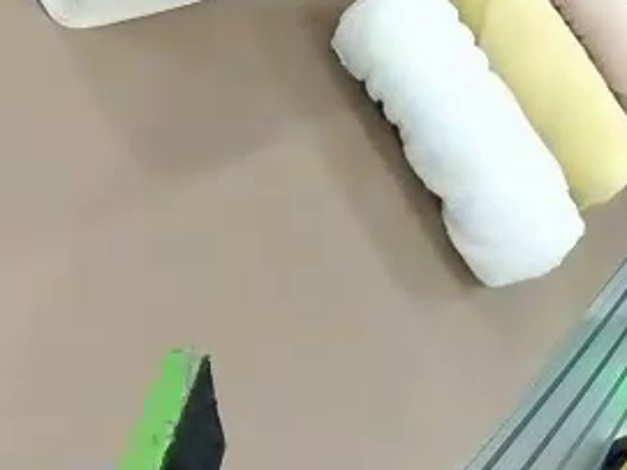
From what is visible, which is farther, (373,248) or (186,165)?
(373,248)

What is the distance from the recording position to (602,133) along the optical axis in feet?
2.025

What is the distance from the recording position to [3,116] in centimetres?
38.3

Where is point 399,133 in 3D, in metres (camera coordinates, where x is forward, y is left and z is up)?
(0.543, -0.055, 0.066)

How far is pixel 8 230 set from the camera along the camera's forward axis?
36.5 centimetres

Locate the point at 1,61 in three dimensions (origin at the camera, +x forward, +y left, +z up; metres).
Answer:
(0.393, 0.157, 0.082)

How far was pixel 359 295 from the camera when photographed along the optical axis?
19.01 inches

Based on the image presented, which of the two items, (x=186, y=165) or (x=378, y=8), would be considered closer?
(x=186, y=165)

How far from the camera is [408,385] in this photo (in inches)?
18.81

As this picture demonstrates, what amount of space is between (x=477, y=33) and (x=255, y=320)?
12.92 inches

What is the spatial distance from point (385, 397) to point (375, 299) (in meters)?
0.059

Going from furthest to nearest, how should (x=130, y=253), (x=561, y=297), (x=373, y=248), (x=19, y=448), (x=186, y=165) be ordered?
(x=561, y=297) → (x=373, y=248) → (x=186, y=165) → (x=130, y=253) → (x=19, y=448)

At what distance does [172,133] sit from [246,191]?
0.052 metres

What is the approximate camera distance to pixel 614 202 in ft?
2.352

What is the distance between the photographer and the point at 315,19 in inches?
21.97

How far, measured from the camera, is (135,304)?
39.2cm

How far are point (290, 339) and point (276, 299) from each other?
22 mm

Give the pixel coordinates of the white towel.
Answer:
[456,123]
